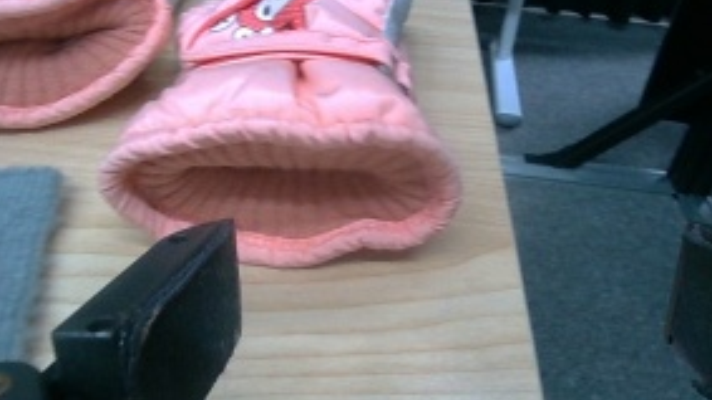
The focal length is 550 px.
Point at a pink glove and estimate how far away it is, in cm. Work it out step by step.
Position in the image: (283, 144)
Edges: (108, 153), (410, 100)
Apparent size = √((410 - 108)² + (153 - 100)²) = 307 px
Physical size ≈ 8.1 cm
Distance from the camera = focal length × physical size / apparent size = 550 × 8.1 / 307 = 14.5 cm
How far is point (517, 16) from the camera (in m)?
1.578
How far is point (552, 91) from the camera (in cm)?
158.6
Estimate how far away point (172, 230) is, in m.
0.164
